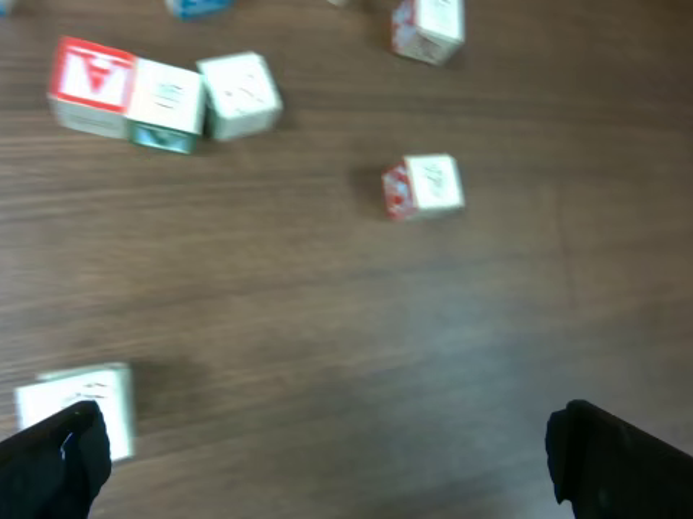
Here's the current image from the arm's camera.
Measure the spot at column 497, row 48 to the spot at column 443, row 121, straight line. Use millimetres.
Somewhere around 81 millimetres.
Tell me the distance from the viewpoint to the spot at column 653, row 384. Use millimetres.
343 millimetres or so.
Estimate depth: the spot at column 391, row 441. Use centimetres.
The camera is 25.8 centimetres from the spot at column 391, row 441.
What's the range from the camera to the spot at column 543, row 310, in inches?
12.4 inches, roughly.
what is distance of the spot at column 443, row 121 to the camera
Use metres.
0.307 metres from the camera.
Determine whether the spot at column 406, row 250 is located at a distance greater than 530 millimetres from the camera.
Nope
